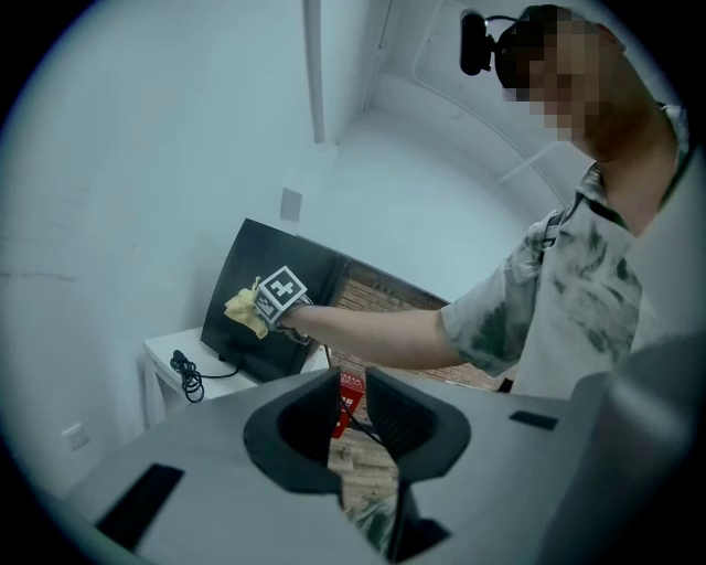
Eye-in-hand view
less depth (the red carton located at column 349, row 396 vs the spot at column 228, row 351)	spot at column 228, row 351
distance camera to the spot at column 438, row 144 (meters)	1.32
depth order the spot at column 325, row 295 vs the spot at column 480, row 278 - farther	spot at column 480, row 278
camera depth of the spot at column 370, row 302 (meters)	1.37
the spot at column 474, row 209 distance to camera (meters)	1.32
the spot at column 345, row 312 z distance from camera (meters)	0.30
real distance the spot at column 370, row 302 to the red carton located at column 349, row 396 (meters)	0.76
